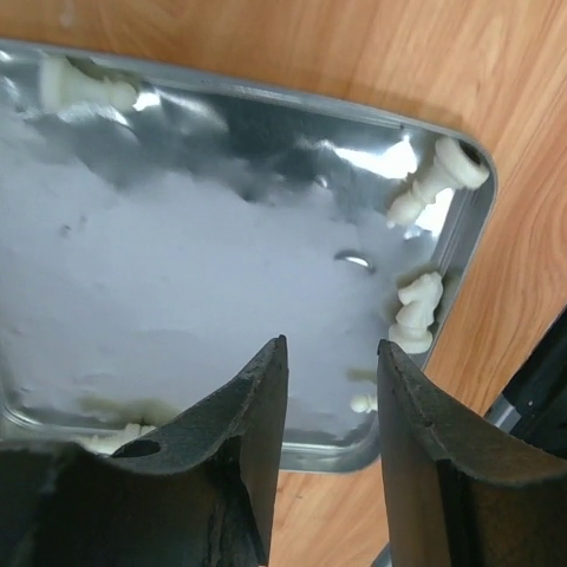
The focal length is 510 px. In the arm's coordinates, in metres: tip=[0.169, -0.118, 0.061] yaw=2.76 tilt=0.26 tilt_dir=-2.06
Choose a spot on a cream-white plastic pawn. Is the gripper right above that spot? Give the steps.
Cream-white plastic pawn: pixel (69, 89)
Spot straight below the gripper: (329, 251)
Offset right in the picture ~ -0.073 m
Offset up in the picture ~ 0.063 m
Picture right, in the arm's axes = (cos(yaw), sin(yaw)) = (cos(2.76), sin(2.76)) = (-0.928, 0.372)
Picture up, in the arm's axes = (-sin(yaw), cos(yaw)) = (-0.372, -0.928)
Move = offset right * picture right + offset up * picture up = -0.073 * (-0.928, 0.372) + 0.063 * (-0.372, -0.928) = (0.044, -0.086) m
New position = tip + move = (0.169, -0.118) + (0.044, -0.086) = (0.213, -0.204) m
Distance to move = sqrt(0.044**2 + (-0.086)**2) = 0.097 m
Lined up (within 0.02 m)? 0.097 >= 0.02, so no
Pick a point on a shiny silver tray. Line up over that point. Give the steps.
Shiny silver tray: pixel (160, 233)
Spot straight below the gripper: (329, 251)
Offset right in the picture ~ -0.061 m
Offset up in the picture ~ 0.009 m
Picture right, in the arm's axes = (cos(yaw), sin(yaw)) = (cos(2.76), sin(2.76)) = (-0.928, 0.372)
Picture up, in the arm's axes = (-sin(yaw), cos(yaw)) = (-0.372, -0.928)
Move = offset right * picture right + offset up * picture up = -0.061 * (-0.928, 0.372) + 0.009 * (-0.372, -0.928) = (0.053, -0.031) m
New position = tip + move = (0.169, -0.118) + (0.053, -0.031) = (0.222, -0.149) m
Distance to move = sqrt(0.053**2 + (-0.031)**2) = 0.061 m
Lined up already (within 0.02 m)? 0.061 >= 0.02, so no
